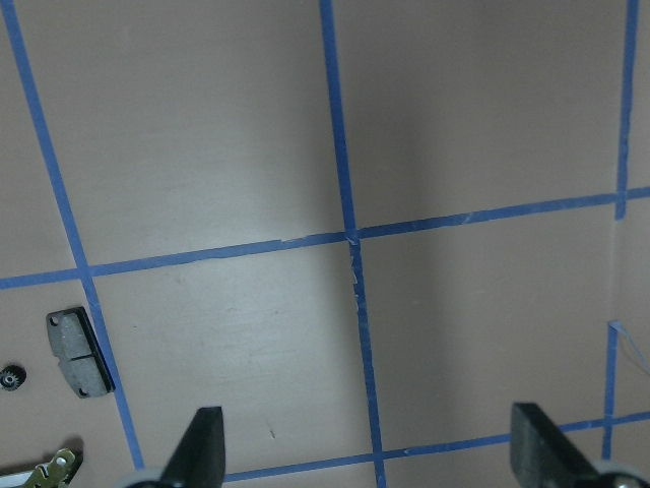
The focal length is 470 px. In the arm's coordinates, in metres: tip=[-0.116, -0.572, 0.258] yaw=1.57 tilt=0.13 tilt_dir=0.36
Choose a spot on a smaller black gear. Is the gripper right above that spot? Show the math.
Smaller black gear: at (12, 376)
Spot straight below the gripper: (329, 240)
Offset right in the image ≈ -0.295 m
Offset up in the image ≈ -0.117 m
Image right, in the arm's axes = (cos(yaw), sin(yaw)) = (cos(1.57), sin(1.57)) = (0.001, 1.000)
Image up, in the arm's axes = (-sin(yaw), cos(yaw)) = (-1.000, 0.001)
Move = offset right × image right + offset up × image up = -0.295 × (0.001, 1.000) + (-0.117) × (-1.000, 0.001) = (0.117, -0.295) m
New position = tip + move = (-0.116, -0.572) + (0.117, -0.295) = (0.001, -0.867) m
Length of the move = √(0.117² + (-0.295)²) = 0.317 m
Lined up (within 0.02 m)? 0.317 ≥ 0.02, so no
